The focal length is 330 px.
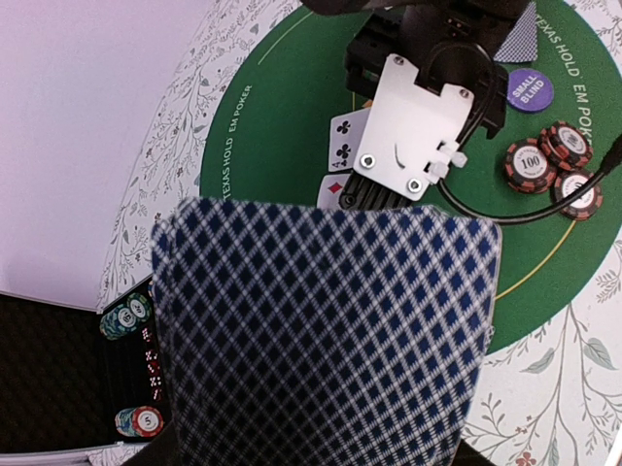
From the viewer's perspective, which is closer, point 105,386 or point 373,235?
point 373,235

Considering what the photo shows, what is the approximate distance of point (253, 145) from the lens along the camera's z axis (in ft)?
1.23

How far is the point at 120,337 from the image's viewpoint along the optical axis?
39.8cm

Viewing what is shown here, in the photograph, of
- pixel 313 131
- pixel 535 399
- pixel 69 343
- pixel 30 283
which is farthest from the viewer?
pixel 30 283

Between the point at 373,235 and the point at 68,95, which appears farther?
the point at 68,95

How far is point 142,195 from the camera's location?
490 millimetres

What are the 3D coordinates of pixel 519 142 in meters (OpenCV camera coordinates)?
(0.157, -0.064, 0.208)

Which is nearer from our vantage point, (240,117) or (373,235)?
(373,235)

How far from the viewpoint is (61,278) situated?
44.7cm

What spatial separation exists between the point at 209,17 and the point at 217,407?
713 mm

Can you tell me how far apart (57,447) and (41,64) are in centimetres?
54.1

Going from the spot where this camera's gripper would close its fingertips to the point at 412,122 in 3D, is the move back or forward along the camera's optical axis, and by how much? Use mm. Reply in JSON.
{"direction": "forward", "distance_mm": 58}

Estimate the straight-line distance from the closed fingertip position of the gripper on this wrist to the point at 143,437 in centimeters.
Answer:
37.2

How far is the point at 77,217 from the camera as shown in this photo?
0.46m

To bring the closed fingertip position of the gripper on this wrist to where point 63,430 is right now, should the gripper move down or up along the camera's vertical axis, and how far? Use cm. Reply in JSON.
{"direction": "down", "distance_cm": 20.2}

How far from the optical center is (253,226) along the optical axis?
0.06m

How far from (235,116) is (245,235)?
0.39 metres

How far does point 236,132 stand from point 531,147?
1.074 ft

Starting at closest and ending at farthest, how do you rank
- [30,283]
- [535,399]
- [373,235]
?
[373,235], [535,399], [30,283]

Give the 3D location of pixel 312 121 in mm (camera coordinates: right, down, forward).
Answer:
(4, -112, 338)

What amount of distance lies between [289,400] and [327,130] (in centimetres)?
29.8

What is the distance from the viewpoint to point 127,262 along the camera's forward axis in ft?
1.53

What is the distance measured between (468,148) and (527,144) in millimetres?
51

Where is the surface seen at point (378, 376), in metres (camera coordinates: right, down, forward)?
(0.012, 0.026, 0.054)

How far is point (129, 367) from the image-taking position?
0.38m

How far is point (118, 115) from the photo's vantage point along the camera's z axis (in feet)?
1.61

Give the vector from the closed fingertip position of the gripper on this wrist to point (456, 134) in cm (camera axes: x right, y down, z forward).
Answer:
(7.3, -9.9, 5.6)
